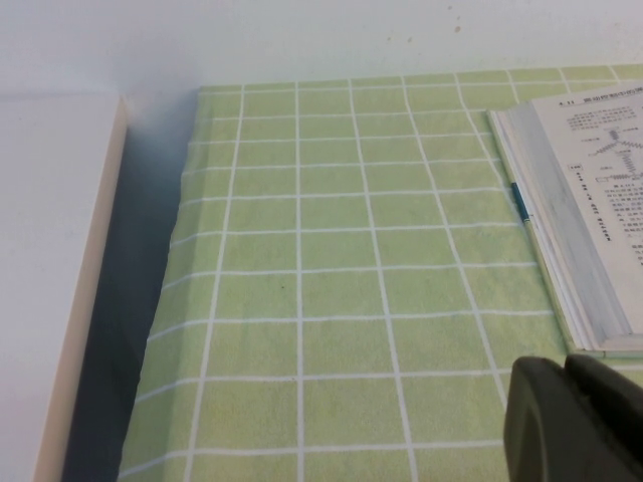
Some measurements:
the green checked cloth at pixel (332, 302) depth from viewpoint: 358 millimeters
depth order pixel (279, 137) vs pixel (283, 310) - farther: pixel (279, 137)
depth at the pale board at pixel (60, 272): 394 millimeters
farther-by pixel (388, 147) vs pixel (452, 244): 97 millimeters
